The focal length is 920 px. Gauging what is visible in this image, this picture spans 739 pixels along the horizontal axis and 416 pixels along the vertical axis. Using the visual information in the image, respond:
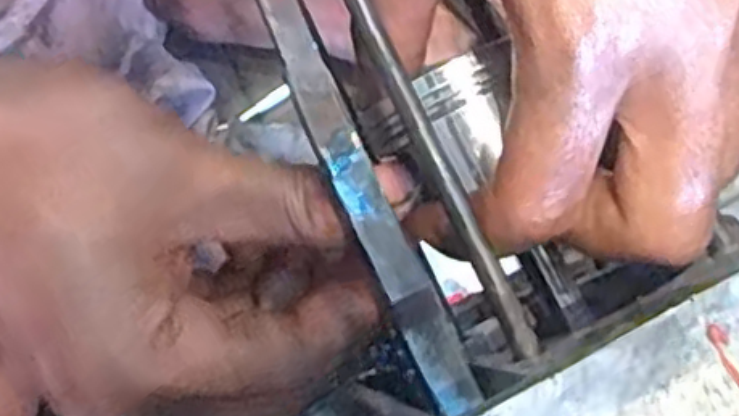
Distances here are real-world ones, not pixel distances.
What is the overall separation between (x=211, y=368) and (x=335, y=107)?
0.216 ft

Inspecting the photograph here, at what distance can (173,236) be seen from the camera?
0.214 metres

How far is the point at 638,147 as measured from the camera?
7.55 inches

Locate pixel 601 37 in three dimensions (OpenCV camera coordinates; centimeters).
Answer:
(4.4, -3.2, 17.4)

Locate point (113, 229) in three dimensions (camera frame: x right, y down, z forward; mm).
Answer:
(-58, 5, 205)

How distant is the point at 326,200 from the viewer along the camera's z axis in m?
0.227

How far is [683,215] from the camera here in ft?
0.629

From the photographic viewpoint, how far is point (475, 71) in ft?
0.736

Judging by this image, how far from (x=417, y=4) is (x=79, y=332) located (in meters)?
0.105

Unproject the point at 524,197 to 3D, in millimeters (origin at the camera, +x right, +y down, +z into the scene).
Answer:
(32, -3, 196)

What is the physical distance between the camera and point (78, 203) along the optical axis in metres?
0.203

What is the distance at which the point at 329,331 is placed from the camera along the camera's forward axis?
0.225 m

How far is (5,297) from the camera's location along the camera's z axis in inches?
8.02

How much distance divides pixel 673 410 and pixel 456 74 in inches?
3.64

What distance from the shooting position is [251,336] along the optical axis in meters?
0.217
